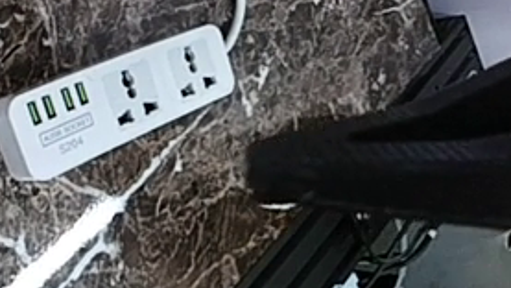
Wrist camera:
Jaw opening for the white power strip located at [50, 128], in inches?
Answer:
1.9in
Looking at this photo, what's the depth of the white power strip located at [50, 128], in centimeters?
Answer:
32.7cm
